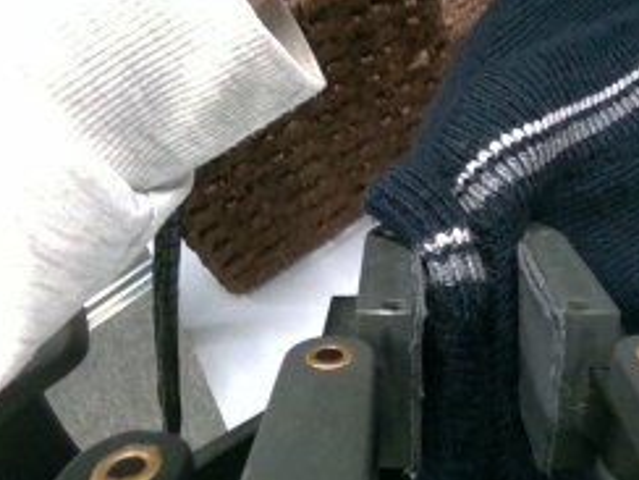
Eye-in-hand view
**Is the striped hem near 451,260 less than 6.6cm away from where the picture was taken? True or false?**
False.

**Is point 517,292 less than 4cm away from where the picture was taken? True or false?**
False.

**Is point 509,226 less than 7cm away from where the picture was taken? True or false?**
False.

